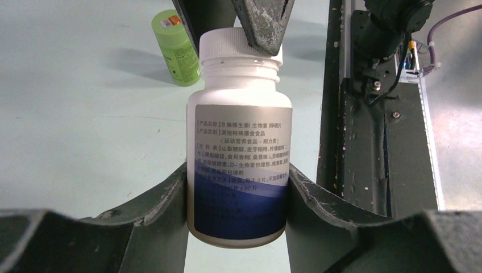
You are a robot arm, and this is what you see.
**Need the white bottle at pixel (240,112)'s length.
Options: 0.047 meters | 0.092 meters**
0.092 meters

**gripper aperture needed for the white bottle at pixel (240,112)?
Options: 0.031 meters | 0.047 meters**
0.047 meters

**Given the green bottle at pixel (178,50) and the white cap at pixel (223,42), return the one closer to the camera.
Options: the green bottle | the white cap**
the white cap

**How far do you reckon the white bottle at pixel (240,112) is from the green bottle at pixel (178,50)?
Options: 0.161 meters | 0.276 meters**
0.276 meters

